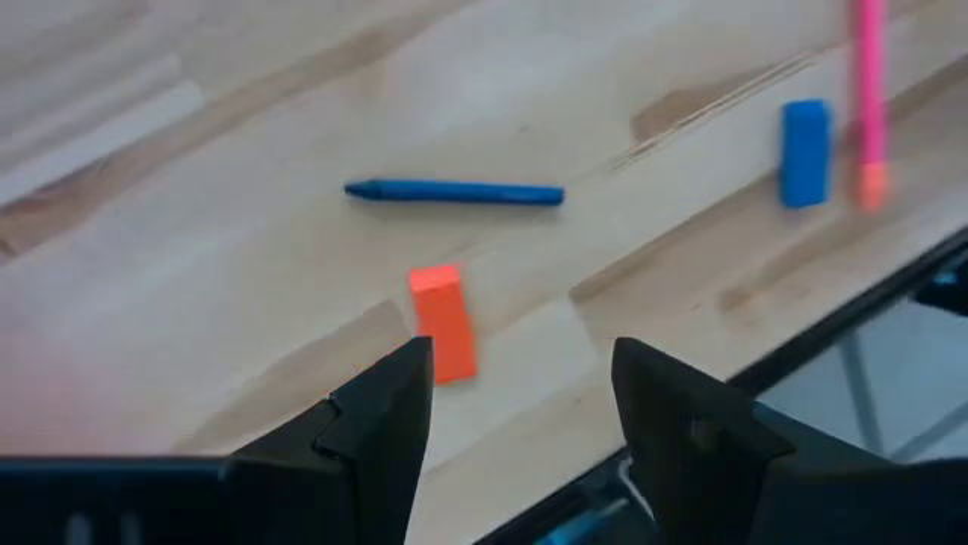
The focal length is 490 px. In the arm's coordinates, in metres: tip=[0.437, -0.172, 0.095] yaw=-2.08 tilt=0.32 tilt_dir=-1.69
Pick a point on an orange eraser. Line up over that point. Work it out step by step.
Orange eraser: at (434, 282)
Spot straight below the gripper: (440, 269)
Gap right in the picture ≈ -0.003 m
Gap up in the picture ≈ -0.005 m
Picture right, in the arm's axes = (cos(yaw), sin(yaw)) = (cos(-2.08), sin(-2.08)) = (-0.487, -0.873)
Picture up, in the arm's axes = (-sin(yaw), cos(yaw)) = (0.873, -0.487)
Move = gap right × picture right + gap up × picture up = -0.003 × (-0.487, -0.873) + (-0.005) × (0.873, -0.487) = (-0.003, 0.005) m
Goal = tip + move = (0.437, -0.172) + (-0.003, 0.005) = (0.434, -0.167) m
Length of the move = √((-0.003)² + 0.005²) = 0.006 m
Lined up before the move (within 0.02 m)? 0.006 < 0.02, so yes
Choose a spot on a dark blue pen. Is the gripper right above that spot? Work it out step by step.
Dark blue pen: at (374, 189)
Spot straight below the gripper: (440, 269)
Gap right in the picture ≈ -0.026 m
Gap up in the picture ≈ 0.034 m
Picture right, in the arm's axes = (cos(yaw), sin(yaw)) = (cos(-2.08), sin(-2.08)) = (-0.487, -0.873)
Picture up, in the arm's axes = (-sin(yaw), cos(yaw)) = (0.873, -0.487)
Move = gap right × picture right + gap up × picture up = -0.026 × (-0.487, -0.873) + 0.034 × (0.873, -0.487) = (0.042, 0.006) m
Goal = tip + move = (0.437, -0.172) + (0.042, 0.006) = (0.479, -0.166) m
Length of the move = √(0.042² + 0.006²) = 0.042 m
Lined up (within 0.02 m)? 0.042 ≥ 0.02, so no
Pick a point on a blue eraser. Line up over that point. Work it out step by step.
Blue eraser: at (805, 161)
Spot straight below the gripper: (440, 269)
Gap right in the picture ≈ 0.182 m
Gap up in the picture ≈ 0.043 m
Picture right, in the arm's axes = (cos(yaw), sin(yaw)) = (cos(-2.08), sin(-2.08)) = (-0.487, -0.873)
Picture up, in the arm's axes = (-sin(yaw), cos(yaw)) = (0.873, -0.487)
Move = gap right × picture right + gap up × picture up = 0.182 × (-0.487, -0.873) + 0.043 × (0.873, -0.487) = (-0.051, -0.180) m
Goal = tip + move = (0.437, -0.172) + (-0.051, -0.180) = (0.386, -0.352) m
Length of the move = √((-0.051)² + (-0.180)²) = 0.187 m
Lined up before the move (within 0.02 m)? 0.187 ≥ 0.02, so no
